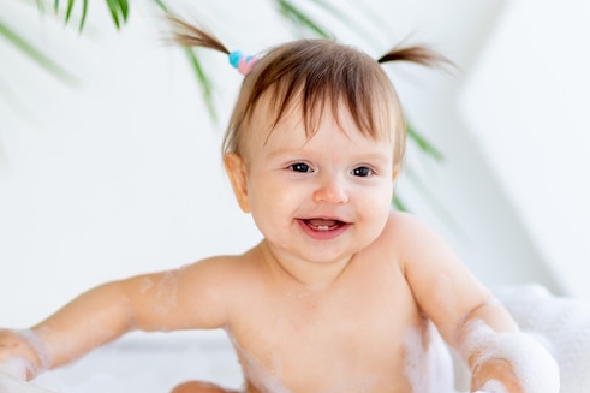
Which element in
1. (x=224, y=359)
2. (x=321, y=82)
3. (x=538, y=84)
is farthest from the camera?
(x=538, y=84)

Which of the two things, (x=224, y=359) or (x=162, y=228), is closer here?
(x=224, y=359)

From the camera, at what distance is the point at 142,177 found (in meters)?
1.88

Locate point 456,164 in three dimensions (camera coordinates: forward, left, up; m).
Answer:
(2.05, -0.33, 0.07)

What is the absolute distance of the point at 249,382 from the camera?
43.1 inches

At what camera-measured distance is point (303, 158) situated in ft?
3.17

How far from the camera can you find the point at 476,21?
1.98 metres

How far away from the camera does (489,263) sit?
2127 mm

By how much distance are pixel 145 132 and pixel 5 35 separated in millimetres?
325

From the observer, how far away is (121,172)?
187 centimetres

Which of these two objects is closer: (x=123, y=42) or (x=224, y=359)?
(x=224, y=359)

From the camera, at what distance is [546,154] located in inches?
73.3

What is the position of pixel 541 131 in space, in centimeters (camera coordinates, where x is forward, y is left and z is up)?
(185, -46, 12)

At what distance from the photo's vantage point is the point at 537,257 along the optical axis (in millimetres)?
2118

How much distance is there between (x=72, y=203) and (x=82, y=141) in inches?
4.8

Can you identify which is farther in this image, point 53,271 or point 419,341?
point 53,271

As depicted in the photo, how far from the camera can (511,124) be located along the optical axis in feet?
6.17

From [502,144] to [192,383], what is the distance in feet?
3.43

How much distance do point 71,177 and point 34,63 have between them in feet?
0.73

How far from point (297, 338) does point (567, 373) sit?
29 centimetres

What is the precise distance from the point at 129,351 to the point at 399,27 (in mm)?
916

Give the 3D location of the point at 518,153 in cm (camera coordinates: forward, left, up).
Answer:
(191, -43, 8)

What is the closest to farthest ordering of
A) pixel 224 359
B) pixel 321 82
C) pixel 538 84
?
pixel 321 82, pixel 224 359, pixel 538 84
